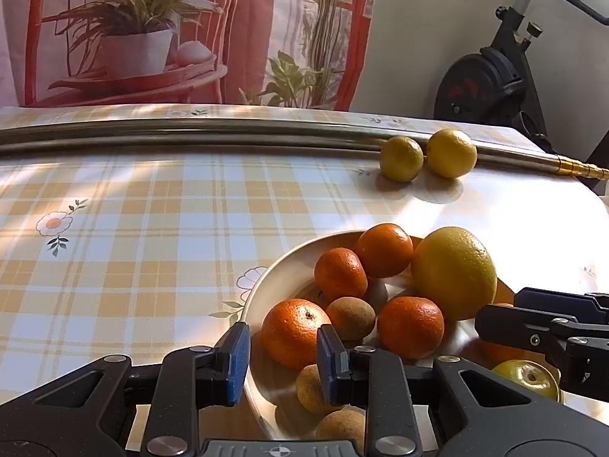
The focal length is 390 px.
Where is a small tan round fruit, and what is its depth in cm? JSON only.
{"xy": [352, 316], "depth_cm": 20.8}
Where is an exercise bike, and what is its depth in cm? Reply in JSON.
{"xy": [488, 87], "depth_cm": 112.9}
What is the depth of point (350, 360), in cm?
11.1
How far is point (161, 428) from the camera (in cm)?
6.5
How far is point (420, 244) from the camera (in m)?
0.24
